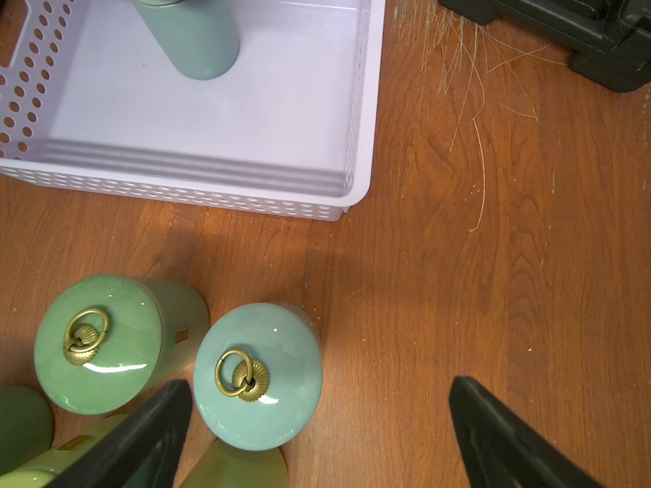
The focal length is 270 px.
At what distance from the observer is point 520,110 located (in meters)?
0.288

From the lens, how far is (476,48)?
300 mm

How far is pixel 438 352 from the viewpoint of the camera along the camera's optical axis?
0.250 meters

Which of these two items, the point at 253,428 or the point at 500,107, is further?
the point at 500,107

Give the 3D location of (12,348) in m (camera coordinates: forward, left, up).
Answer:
(0.247, 0.285, -0.089)

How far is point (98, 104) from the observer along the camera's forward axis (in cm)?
28.3

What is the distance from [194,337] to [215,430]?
7.9 cm

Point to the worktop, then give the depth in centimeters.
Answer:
(536, 254), 26.4 centimeters

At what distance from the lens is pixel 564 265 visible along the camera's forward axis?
0.861 ft

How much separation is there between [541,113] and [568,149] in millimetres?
44

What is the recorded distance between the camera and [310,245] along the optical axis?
26.4 cm

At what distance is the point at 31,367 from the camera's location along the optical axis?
24.5cm

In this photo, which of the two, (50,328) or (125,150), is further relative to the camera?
(125,150)

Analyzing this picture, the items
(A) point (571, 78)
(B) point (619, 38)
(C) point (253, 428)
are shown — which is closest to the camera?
(C) point (253, 428)

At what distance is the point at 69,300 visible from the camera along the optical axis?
17.2cm

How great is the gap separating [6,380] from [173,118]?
270mm

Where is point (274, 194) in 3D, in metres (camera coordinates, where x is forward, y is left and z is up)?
(0.189, 0.036, 0.032)

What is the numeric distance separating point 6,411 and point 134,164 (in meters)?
0.213
